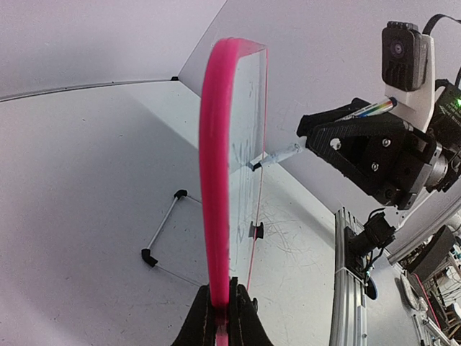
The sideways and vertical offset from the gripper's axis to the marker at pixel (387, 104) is 13.1 centimetres right and 6.4 centimetres up.
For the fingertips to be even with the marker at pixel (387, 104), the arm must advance 10.8 centimetres.
